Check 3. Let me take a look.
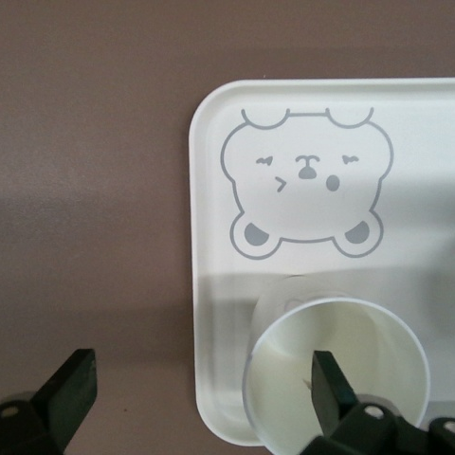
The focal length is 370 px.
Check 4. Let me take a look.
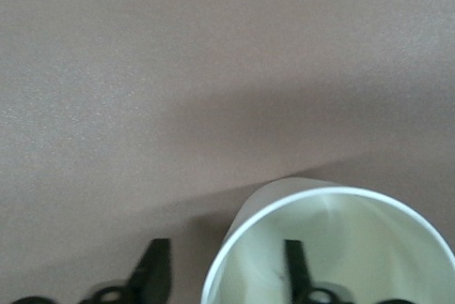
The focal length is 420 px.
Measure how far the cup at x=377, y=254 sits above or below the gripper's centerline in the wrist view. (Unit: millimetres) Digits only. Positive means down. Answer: -5
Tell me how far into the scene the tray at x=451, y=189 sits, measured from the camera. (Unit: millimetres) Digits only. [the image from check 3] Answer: 223
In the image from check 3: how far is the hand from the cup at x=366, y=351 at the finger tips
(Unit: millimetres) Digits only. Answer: 97
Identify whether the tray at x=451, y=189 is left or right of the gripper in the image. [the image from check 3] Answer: right
